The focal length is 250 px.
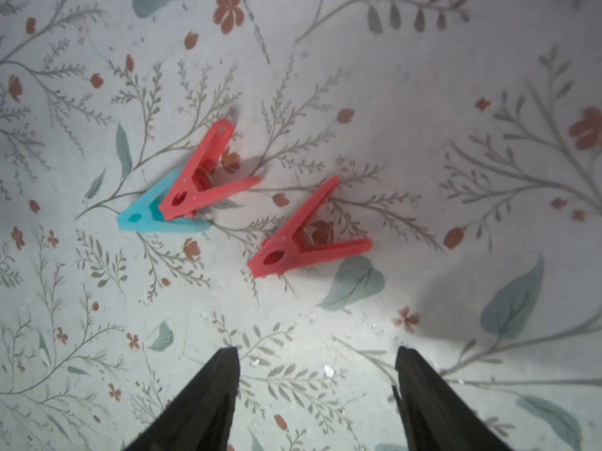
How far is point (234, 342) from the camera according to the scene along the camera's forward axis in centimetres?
14.6

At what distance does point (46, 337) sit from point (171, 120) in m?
0.219

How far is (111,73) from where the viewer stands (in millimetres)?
145

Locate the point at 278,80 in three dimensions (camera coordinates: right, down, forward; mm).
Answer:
(-9, -58, 109)

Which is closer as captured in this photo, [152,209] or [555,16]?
[555,16]

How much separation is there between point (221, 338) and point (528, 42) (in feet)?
0.591

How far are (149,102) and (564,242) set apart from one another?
0.191 metres

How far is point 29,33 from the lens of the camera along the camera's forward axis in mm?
164

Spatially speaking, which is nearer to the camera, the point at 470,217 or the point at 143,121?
the point at 470,217

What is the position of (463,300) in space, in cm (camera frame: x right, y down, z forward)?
(6.4, 2.8, 9.6)

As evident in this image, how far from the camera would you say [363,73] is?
0.096m

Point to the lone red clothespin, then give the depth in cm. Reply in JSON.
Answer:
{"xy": [301, 242], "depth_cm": 11.1}

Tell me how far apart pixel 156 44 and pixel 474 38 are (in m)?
0.142

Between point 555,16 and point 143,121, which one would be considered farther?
point 143,121

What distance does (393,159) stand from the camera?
97 millimetres

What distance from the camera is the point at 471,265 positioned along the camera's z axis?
0.306 feet

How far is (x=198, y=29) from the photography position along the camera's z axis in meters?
0.120

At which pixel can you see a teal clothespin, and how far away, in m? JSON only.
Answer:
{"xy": [141, 219], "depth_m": 0.138}

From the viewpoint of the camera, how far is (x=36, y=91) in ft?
0.562
